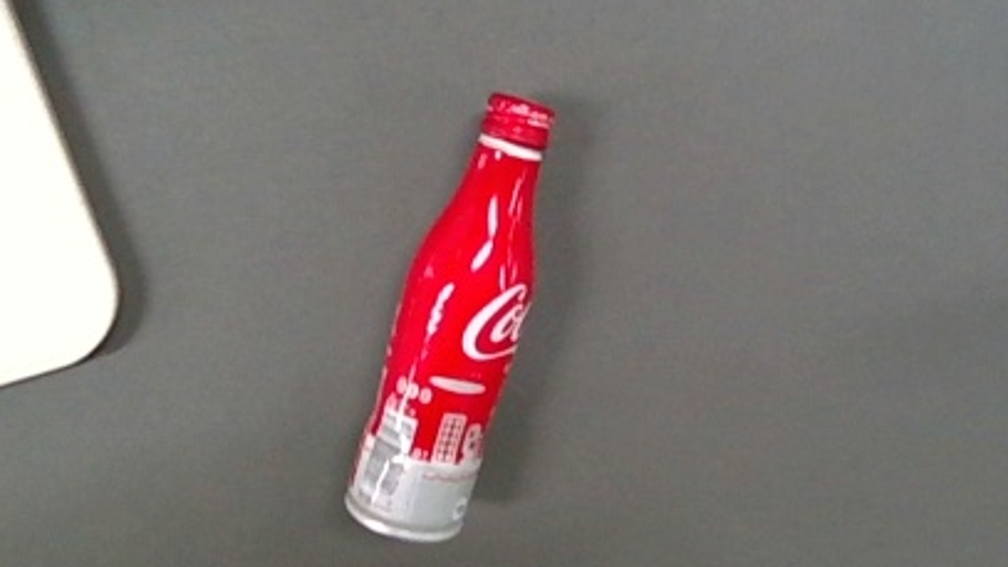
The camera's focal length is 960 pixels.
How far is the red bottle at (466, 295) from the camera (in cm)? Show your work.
Physical size ≈ 18.1 cm
Edges: (392, 536), (526, 103)
Size in pixels = √((526 - 392)² + (536 - 103)²) = 453 px
Depth = focal length · physical size / size in pixels = 960 · 18.1 / 453 = 38.4 cm
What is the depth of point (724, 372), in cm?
43.8
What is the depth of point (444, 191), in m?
0.420
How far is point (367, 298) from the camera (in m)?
0.427
